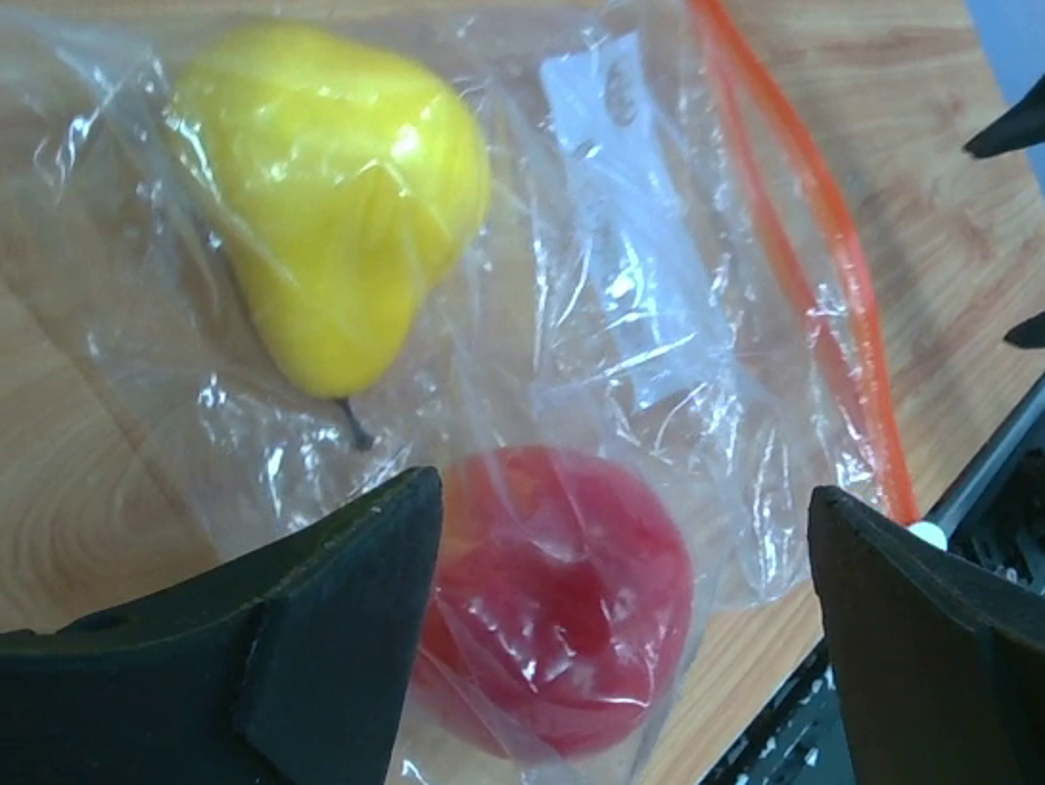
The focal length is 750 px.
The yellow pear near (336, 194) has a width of 7 cm.
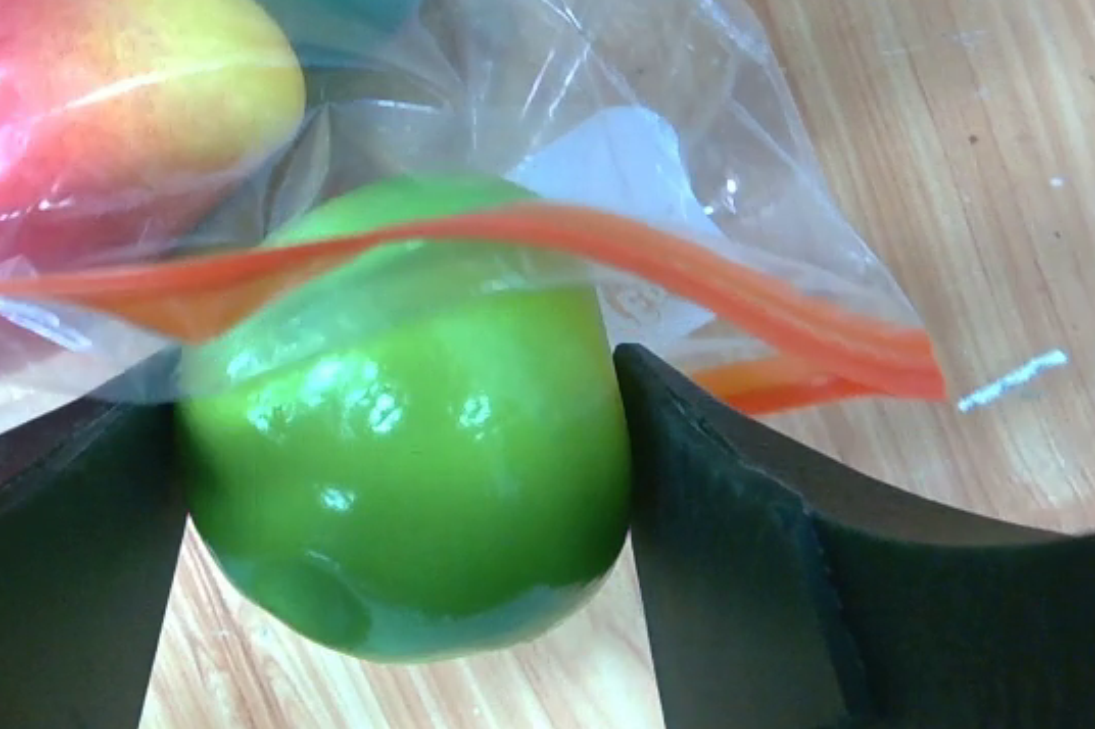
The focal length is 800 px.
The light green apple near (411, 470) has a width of 6 cm.
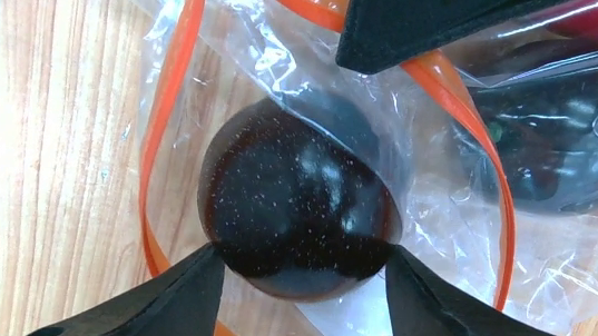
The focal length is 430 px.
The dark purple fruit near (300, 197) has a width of 5 cm.
